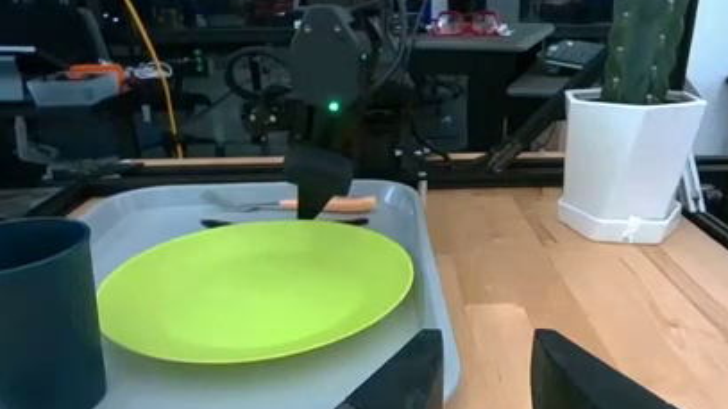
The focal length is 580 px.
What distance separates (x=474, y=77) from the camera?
112.1 cm

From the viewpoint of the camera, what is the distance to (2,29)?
96.81 inches

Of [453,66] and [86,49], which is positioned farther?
[86,49]

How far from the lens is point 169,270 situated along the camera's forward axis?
503mm

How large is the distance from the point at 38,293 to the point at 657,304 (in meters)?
0.421

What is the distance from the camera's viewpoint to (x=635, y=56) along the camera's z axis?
1.764ft

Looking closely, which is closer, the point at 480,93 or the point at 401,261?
the point at 401,261

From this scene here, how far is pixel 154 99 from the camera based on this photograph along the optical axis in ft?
8.095

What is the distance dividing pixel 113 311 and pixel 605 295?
377 mm

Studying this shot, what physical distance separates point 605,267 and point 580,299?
0.230 feet

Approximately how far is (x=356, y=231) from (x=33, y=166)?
2.557 m

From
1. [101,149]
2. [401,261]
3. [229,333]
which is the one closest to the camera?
[229,333]

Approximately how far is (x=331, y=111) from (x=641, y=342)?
11.55 inches

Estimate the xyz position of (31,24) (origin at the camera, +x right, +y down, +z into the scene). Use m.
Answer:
(-1.306, -0.708, 2.526)

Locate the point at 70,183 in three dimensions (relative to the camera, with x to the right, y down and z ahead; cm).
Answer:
(-36.1, -2.4, 76.9)

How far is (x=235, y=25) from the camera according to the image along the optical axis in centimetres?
346.0

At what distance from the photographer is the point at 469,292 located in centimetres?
47.4

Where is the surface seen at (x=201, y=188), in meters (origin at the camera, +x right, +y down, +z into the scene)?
(-0.187, -0.017, 0.707)

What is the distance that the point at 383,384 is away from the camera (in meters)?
0.079

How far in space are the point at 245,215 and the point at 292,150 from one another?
0.600 ft

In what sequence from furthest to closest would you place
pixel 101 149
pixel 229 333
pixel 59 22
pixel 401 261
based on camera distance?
pixel 59 22 → pixel 101 149 → pixel 401 261 → pixel 229 333

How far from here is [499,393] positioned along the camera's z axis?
0.346 metres

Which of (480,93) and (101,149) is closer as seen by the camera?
(480,93)
